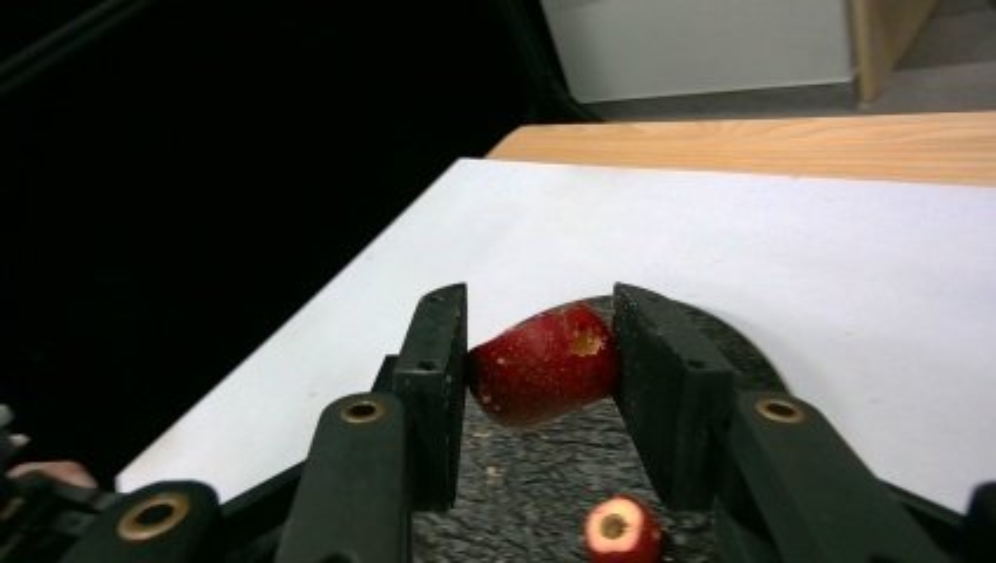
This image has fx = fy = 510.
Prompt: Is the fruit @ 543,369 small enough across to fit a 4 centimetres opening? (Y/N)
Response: Y.

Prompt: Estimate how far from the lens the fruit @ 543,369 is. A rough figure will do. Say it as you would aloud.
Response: Nine centimetres.

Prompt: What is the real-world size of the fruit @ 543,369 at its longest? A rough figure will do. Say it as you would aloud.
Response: Three centimetres.

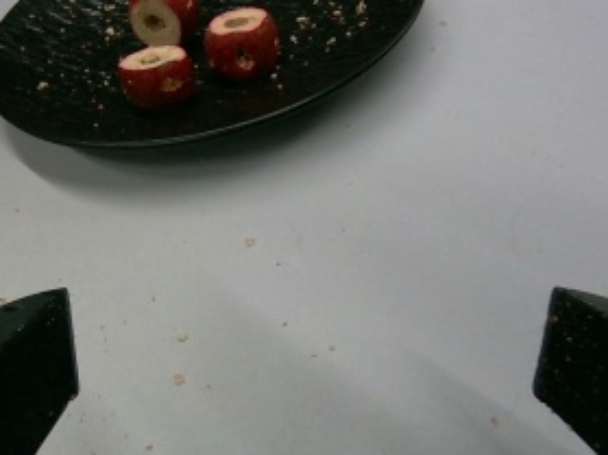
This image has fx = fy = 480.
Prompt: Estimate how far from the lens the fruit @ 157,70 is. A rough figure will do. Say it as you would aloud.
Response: Eighteen centimetres.

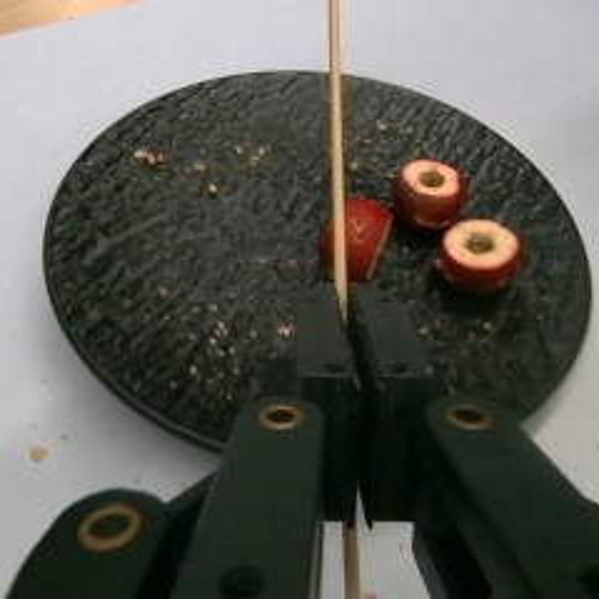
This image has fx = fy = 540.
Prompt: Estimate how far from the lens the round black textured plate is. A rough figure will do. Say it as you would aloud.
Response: Twenty-two centimetres.

